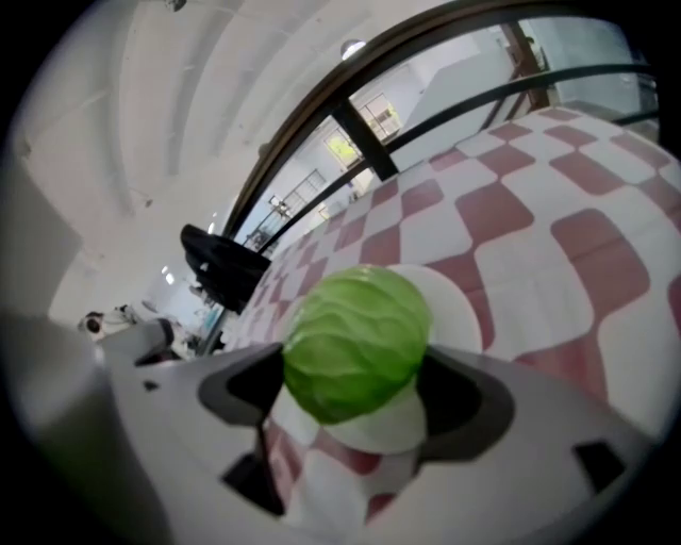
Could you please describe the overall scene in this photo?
A gripper seen through a wide, fisheye-like lens is holding or closing in on a round green item that looks like a cabbage, above a white dish. The surface beneath has a red and white checkered pattern, with a dark railing along its far side. Beyond it is a bright indoor space with a pale ceiling and windows in the distance.

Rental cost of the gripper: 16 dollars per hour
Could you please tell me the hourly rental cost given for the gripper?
The gripper's rental cost is given as 16 dollars per hour.

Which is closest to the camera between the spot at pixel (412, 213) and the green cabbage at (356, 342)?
The green cabbage at (356, 342).

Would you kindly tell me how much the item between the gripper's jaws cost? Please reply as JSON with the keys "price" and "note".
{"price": null, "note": "I'm sorry, but the price cannot be determined from the photo."}

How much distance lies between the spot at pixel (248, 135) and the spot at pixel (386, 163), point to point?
~610.3 cm.

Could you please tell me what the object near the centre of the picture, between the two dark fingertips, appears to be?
A green cabbage, possibly a toy

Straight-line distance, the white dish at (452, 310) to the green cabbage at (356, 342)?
~7.8 cm.

